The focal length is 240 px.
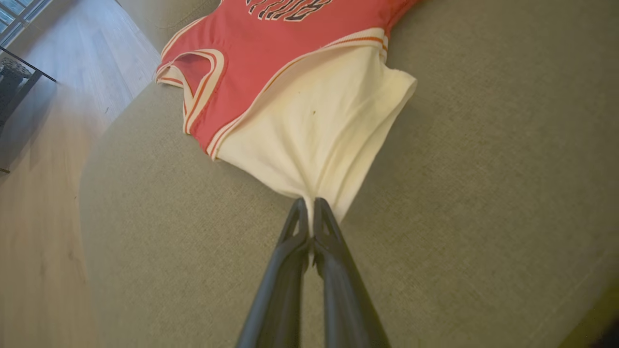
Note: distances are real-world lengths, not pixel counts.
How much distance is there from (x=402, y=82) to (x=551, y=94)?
10.3 centimetres

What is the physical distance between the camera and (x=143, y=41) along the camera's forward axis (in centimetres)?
124.7

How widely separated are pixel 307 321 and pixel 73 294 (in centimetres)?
105.2

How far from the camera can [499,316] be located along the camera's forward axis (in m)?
0.128

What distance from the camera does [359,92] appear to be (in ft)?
0.462

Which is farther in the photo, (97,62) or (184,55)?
(97,62)

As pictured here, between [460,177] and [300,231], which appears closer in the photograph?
[300,231]

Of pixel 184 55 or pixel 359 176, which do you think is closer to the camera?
pixel 359 176

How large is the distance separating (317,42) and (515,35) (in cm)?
14.7

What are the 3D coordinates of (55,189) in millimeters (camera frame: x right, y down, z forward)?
(-1137, 99, 1009)

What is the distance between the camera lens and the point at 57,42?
6.187 feet

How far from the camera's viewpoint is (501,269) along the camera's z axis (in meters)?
0.133

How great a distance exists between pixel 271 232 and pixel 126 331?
162 millimetres

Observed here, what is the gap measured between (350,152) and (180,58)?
0.265 m

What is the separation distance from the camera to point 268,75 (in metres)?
0.202

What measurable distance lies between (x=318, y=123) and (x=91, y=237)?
29.7 cm

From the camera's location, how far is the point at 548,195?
13.6 centimetres

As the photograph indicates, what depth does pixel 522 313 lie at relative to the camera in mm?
126

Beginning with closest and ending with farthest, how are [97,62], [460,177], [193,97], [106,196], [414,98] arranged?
[460,177] < [414,98] < [193,97] < [106,196] < [97,62]

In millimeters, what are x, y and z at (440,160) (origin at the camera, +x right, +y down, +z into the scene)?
(87, -4, 154)

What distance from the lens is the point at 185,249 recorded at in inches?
7.64

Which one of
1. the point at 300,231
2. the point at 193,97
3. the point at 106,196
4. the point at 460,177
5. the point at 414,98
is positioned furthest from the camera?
the point at 106,196

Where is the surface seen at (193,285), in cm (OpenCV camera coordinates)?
(-8.9, 9.2, 18.1)
